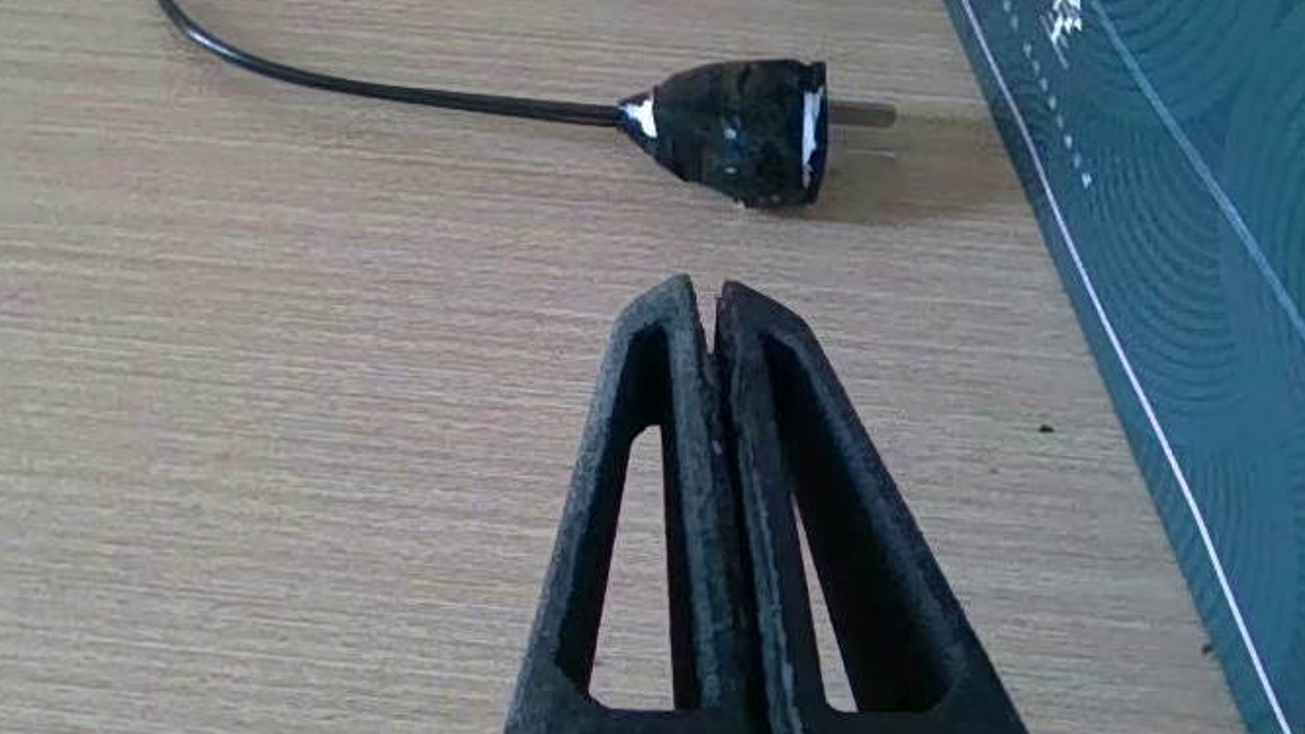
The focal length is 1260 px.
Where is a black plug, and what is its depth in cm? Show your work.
Location: (730, 124)
Edges: (756, 61), (756, 206)
Apparent span = 206 − 61 = 145 px
True span ≈ 2.9 cm
Distance = focal length × true span / apparent span = 1260 × 2.9 / 145 = 25.2 cm
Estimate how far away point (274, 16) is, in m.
0.299
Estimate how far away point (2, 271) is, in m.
0.260
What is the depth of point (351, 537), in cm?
22.9
